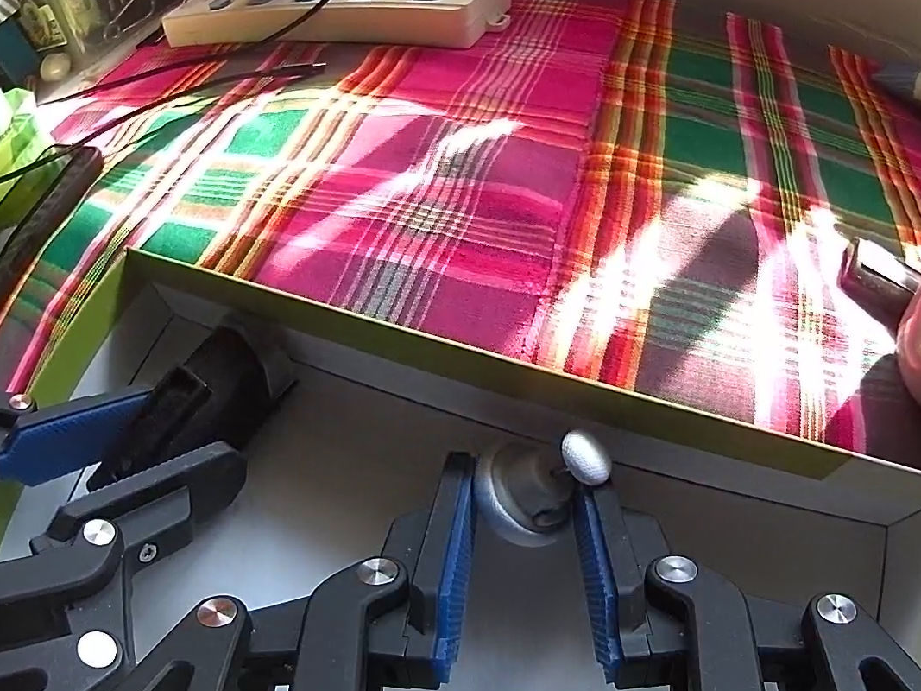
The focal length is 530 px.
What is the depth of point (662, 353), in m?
0.151
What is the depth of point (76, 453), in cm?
10.0
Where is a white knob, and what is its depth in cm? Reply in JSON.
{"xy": [583, 452], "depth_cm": 10.4}
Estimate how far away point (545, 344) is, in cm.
15.2
